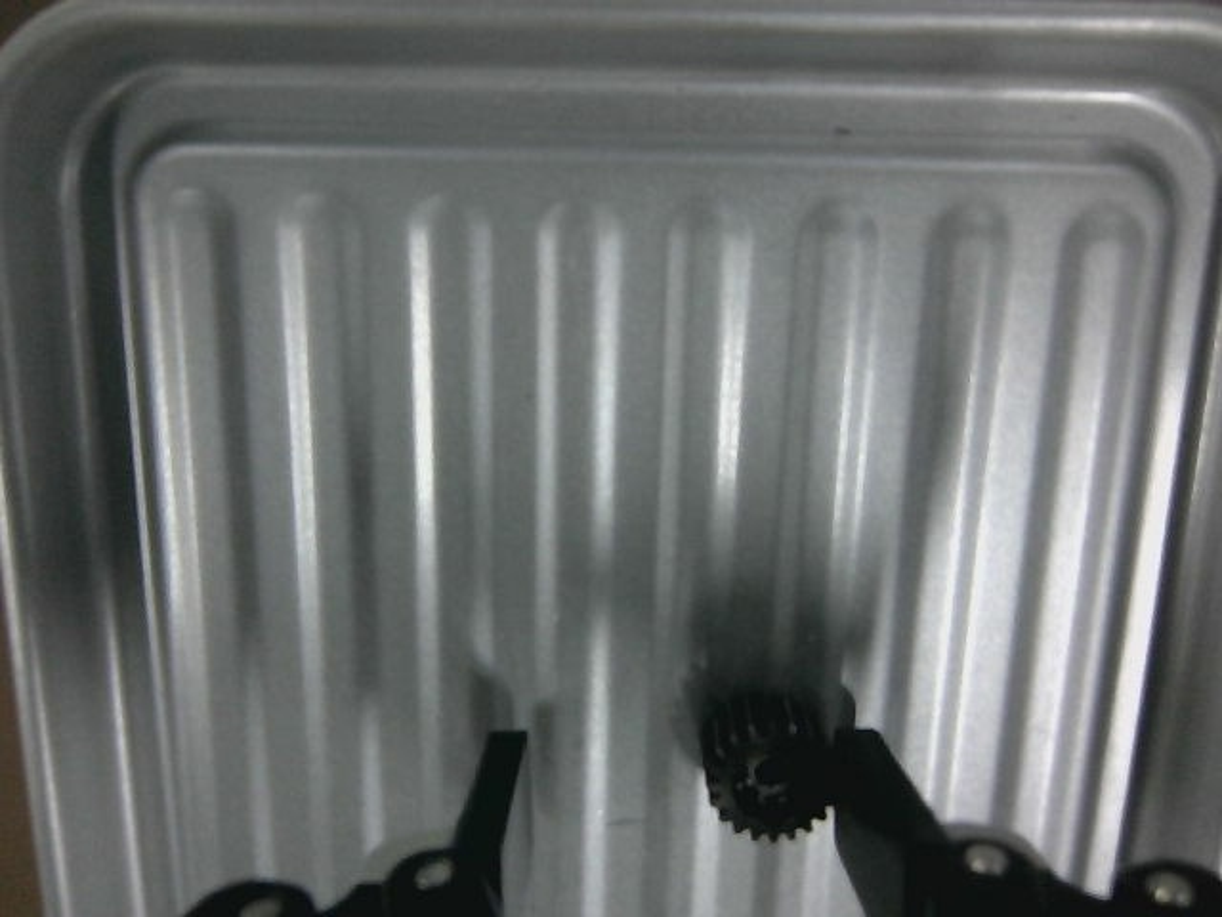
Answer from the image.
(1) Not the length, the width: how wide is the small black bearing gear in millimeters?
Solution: Around 20 millimeters, I'd say.
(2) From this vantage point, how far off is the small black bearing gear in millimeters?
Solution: I'd estimate 142 millimeters.
